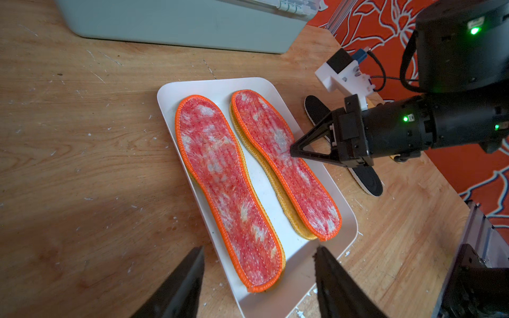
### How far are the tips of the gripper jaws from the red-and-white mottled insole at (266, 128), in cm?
20.0 centimetres.

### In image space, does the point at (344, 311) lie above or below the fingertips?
Below.

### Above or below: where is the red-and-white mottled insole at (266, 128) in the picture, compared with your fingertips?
Above.

